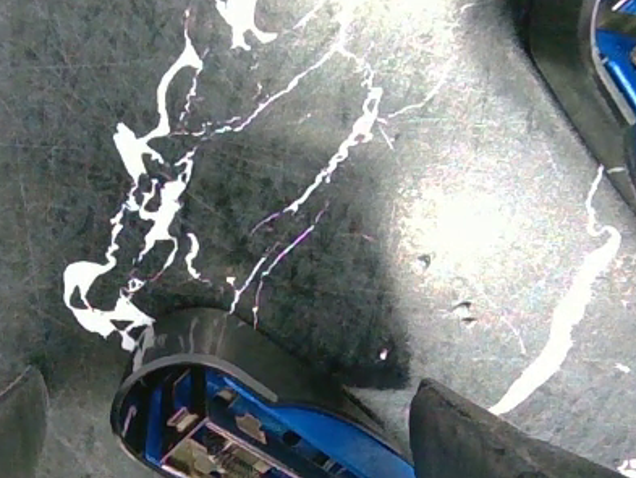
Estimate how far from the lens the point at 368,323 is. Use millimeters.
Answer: 149 mm
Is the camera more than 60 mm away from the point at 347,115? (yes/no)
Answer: yes
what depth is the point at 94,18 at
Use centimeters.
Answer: 11.5 cm
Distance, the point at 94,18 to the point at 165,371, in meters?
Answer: 0.062 m
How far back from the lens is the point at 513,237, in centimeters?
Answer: 14.5 cm
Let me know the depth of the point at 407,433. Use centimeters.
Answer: 16.2 cm
